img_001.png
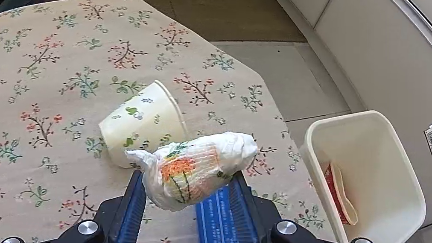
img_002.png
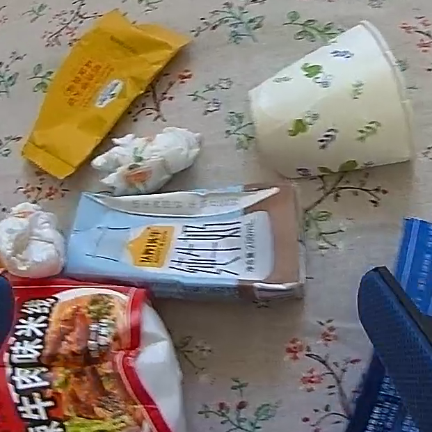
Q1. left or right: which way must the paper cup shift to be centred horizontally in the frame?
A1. left

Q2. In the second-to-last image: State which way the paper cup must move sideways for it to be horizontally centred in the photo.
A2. right

